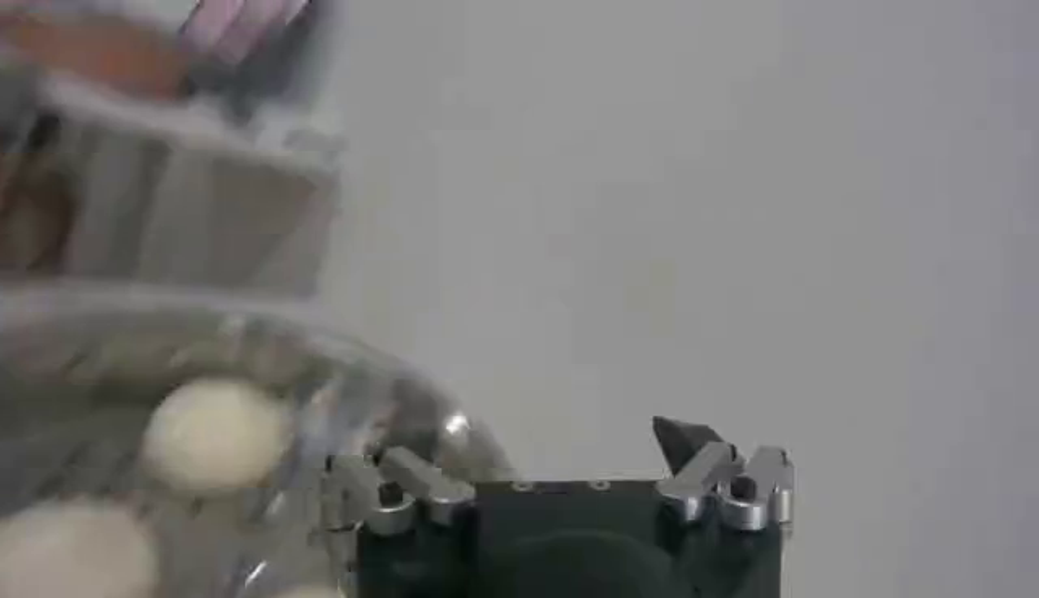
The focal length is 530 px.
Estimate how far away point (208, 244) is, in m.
0.904
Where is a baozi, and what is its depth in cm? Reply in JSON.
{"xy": [216, 436], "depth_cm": 30.3}
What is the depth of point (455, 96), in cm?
69.8
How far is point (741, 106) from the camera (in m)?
0.460
